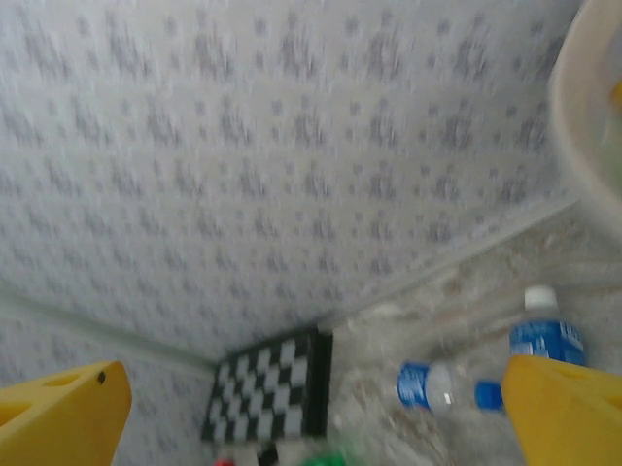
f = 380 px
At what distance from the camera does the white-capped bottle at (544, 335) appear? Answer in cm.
36.3
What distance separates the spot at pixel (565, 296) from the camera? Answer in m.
0.424
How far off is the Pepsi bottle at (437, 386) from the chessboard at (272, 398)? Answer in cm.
34.9
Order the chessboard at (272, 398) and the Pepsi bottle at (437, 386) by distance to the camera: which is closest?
Pepsi bottle
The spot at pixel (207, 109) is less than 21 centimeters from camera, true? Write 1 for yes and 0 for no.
0
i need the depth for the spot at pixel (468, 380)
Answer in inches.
18.1
